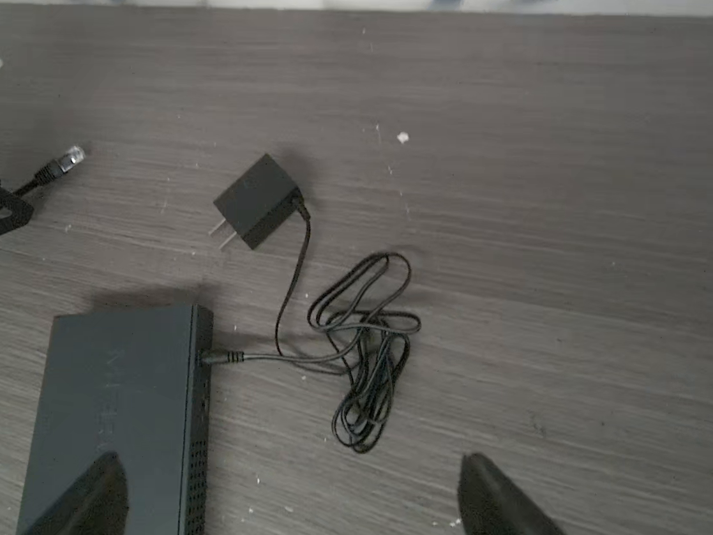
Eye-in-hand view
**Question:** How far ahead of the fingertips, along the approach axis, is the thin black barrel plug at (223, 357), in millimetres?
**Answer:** 136 mm

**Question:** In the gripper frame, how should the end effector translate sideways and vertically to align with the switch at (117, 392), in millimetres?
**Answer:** 102 mm left, then 110 mm down

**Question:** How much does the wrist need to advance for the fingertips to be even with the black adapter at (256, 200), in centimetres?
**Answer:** 19.6 cm

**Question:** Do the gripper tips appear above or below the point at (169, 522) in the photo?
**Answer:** above

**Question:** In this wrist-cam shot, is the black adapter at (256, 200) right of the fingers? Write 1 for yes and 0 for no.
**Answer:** 0

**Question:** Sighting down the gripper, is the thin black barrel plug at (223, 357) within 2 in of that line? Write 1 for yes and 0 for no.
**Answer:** 0

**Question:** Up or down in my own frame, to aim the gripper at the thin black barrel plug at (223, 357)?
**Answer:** down

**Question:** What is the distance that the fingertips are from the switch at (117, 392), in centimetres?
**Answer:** 19.7 cm

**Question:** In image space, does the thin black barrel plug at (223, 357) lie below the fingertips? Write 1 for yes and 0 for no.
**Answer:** 0

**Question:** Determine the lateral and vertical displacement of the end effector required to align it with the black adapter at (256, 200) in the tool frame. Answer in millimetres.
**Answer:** 21 mm left, then 24 mm down

